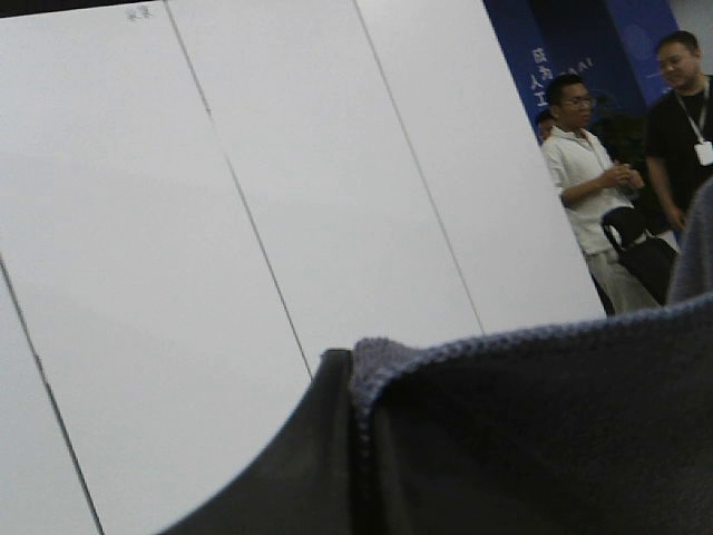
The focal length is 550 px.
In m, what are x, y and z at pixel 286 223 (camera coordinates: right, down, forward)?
(-0.129, -0.038, 1.047)

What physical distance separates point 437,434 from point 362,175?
3.529 ft

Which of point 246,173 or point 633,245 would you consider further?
point 633,245

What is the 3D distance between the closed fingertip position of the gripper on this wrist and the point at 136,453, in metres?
0.864

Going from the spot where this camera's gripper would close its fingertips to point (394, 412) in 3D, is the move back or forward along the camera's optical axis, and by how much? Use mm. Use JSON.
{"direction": "back", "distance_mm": 32}

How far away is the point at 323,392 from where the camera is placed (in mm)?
95

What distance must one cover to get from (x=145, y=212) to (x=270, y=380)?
14.20 inches

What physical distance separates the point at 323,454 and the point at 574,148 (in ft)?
8.620

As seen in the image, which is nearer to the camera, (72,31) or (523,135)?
(72,31)

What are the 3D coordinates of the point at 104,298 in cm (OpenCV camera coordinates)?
(-39.8, 8.7, 88.2)

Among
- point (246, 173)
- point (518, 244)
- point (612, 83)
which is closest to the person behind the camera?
point (246, 173)

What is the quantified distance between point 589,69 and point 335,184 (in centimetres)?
374.2

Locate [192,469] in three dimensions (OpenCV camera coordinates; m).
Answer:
(-0.260, 0.363, 0.888)

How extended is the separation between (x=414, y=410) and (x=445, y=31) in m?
1.369

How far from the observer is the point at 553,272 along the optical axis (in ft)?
4.307

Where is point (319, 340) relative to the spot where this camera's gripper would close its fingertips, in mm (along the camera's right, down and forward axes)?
(-66, 150, 905)

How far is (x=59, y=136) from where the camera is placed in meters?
0.898

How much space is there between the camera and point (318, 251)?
106.4 cm

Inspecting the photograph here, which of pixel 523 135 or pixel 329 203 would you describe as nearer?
pixel 329 203

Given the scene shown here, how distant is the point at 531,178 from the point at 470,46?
14.14 inches

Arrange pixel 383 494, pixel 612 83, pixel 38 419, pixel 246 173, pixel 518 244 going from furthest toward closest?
pixel 612 83 > pixel 518 244 > pixel 246 173 > pixel 38 419 > pixel 383 494

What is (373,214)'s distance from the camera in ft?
3.728

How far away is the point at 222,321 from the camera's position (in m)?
0.956

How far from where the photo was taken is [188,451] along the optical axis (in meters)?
0.892

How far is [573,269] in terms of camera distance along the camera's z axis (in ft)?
4.412

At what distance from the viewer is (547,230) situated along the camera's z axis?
4.386 ft

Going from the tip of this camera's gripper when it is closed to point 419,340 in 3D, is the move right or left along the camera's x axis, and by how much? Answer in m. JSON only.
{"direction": "right", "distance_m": 0.132}
